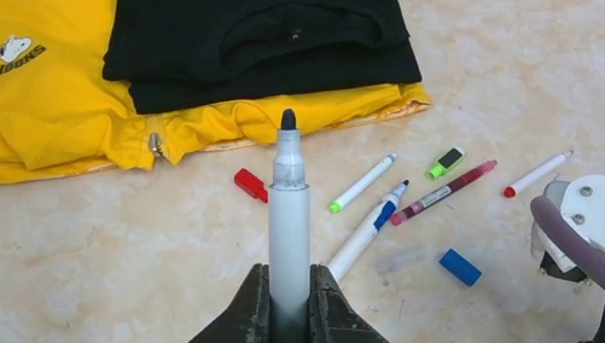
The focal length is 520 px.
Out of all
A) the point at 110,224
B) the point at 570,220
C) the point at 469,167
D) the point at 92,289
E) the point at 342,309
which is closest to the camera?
the point at 342,309

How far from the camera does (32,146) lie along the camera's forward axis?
1.338 ft

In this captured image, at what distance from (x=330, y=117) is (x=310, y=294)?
1.115ft

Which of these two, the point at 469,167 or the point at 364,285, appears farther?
the point at 469,167

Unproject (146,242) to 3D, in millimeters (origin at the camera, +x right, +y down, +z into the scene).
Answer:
(-122, 56, 404)

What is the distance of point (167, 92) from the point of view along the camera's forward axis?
43.9cm

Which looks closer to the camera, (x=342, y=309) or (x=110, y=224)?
(x=342, y=309)

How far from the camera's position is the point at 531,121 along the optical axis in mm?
500

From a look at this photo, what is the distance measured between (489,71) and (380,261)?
0.242 m

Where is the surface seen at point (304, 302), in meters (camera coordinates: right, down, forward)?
(0.000, 0.029, 0.115)

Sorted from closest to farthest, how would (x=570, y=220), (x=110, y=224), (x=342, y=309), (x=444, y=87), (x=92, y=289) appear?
(x=342, y=309), (x=570, y=220), (x=92, y=289), (x=110, y=224), (x=444, y=87)

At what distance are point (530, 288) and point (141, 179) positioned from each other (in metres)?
0.327

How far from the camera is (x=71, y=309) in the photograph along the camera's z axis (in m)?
0.371

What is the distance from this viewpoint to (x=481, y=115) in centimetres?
49.9

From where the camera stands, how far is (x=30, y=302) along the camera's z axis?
0.372 meters

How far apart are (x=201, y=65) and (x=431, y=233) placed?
23.4cm

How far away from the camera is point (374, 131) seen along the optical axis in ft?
1.572

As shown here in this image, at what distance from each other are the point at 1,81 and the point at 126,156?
0.142 m

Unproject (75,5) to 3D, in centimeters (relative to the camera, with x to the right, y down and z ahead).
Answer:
(-21.5, -15.7, 50.1)

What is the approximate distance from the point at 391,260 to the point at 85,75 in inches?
11.97

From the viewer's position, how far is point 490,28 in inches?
22.21

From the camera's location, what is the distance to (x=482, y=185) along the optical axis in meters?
0.456

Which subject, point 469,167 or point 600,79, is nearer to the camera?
point 469,167
